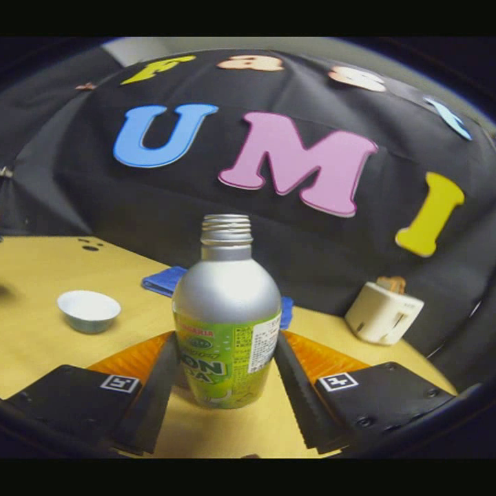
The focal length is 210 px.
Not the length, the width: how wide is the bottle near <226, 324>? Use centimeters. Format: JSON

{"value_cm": 6}

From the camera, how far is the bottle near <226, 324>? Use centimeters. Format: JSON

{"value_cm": 10}

